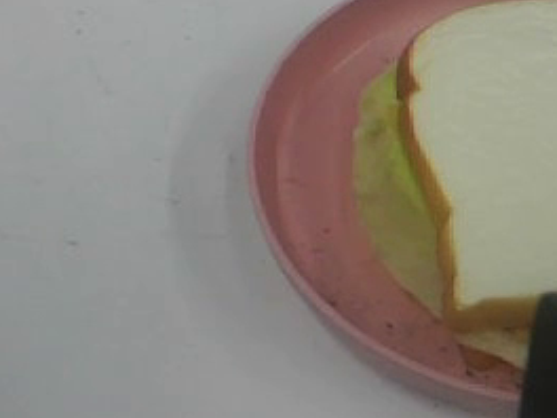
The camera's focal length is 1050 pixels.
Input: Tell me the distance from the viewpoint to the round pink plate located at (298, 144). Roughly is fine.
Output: Approximately 44 cm.
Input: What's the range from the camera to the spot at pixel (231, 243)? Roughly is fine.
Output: 43 cm or so.
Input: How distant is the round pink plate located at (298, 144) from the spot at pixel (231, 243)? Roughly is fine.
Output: Best guess: 5 cm.
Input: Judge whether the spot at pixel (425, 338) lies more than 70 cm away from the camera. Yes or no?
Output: no
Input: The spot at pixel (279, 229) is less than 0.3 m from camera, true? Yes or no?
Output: no
